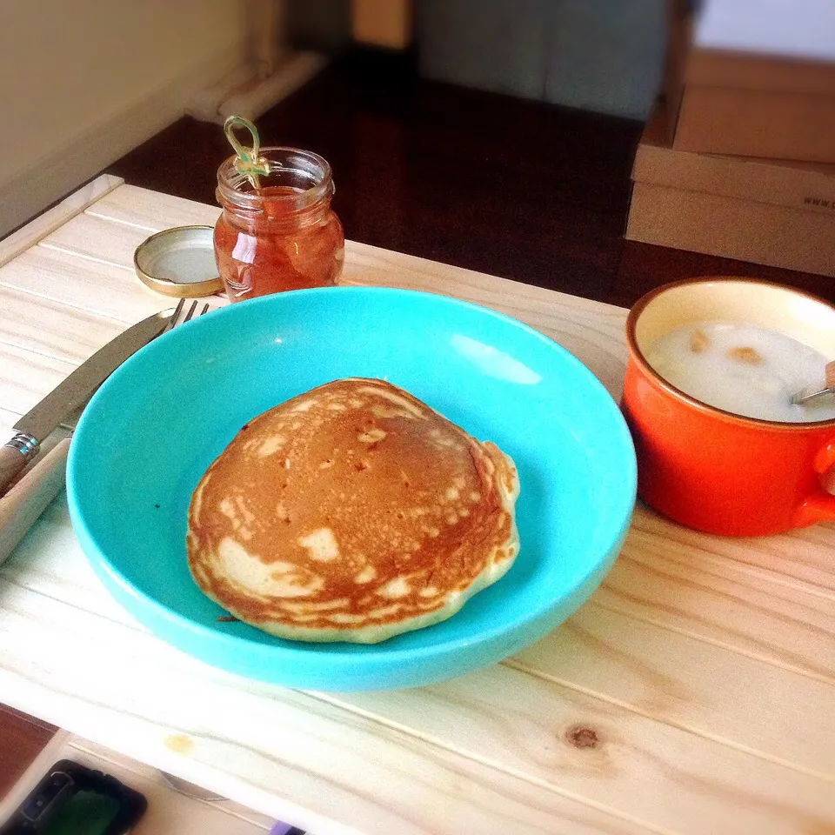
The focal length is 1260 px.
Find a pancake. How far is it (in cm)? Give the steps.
Location: (351, 517)
Opposite edges: (187, 537), (516, 496)
Apparent size = √((516 − 187)² + (537 − 496)²) = 332 px
Real size ≈ 12.3 cm
Depth = focal length × real size / apparent size = 1260 × 12.3 / 332 = 46.7 cm
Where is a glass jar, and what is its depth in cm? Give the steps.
Location: (277, 225)
Opposite edges: (262, 295), (297, 149)
Apparent size = √((297 − 262)² + (295 − 149)²) = 150 px
Real size ≈ 7.0 cm
Depth = focal length × real size / apparent size = 1260 × 7.0 / 150 = 58.8 cm
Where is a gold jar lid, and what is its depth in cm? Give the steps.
Location: (179, 262)
Opposite edges: (133, 257), (217, 266)
Apparent size = √((217 − 133)² + (266 − 257)²) = 84 px
Real size ≈ 4.3 cm
Depth = focal length × real size / apparent size = 1260 × 4.3 / 84 = 64.5 cm
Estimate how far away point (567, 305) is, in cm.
61.9
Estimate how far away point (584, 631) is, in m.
0.468
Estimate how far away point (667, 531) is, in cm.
50.1
